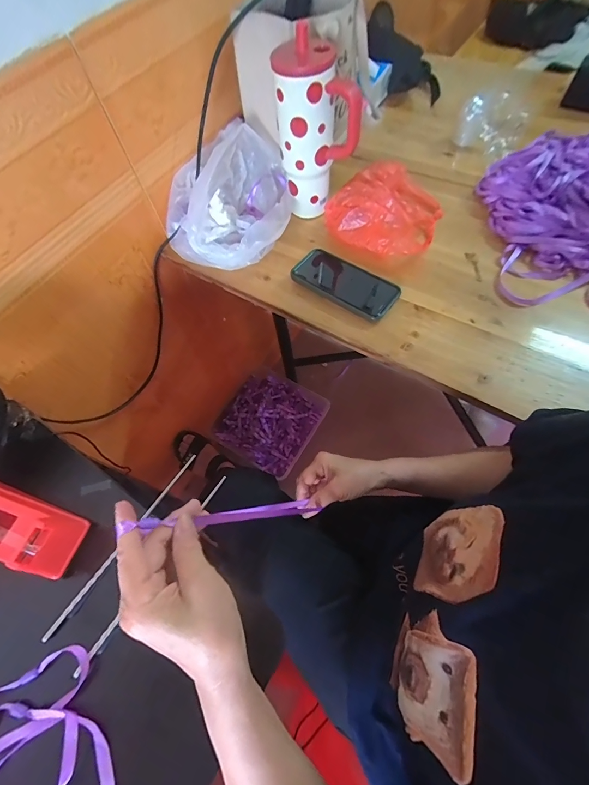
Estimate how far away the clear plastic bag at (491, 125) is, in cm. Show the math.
Edge pixels: (514, 94), (486, 158)
Actual size ≈ 12.7 cm
Size in pixels = sqrt((514 - 486)^2 + (158 - 94)^2) = 70 px
Focal length ≈ 350 px
Depth = focal length * actual size / size in pixels = 350 * 12.7 / 70 = 63.5 cm
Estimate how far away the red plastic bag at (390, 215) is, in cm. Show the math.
Edge pixels: (324, 209), (441, 209)
Actual size ≈ 19.6 cm
Size in pixels = 441 - 324 = 117 px
Depth = focal length * actual size / size in pixels = 350 * 19.6 / 117 = 58.6 cm
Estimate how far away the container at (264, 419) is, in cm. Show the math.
Edge pixels: (293, 381), (242, 462)
Actual size ≈ 31.1 cm
Size in pixels = sqrt((293 - 242)^2 + (462 - 381)^2) = 96 px
Depth = focal length * actual size / size in pixels = 350 * 31.1 / 96 = 113.4 cm
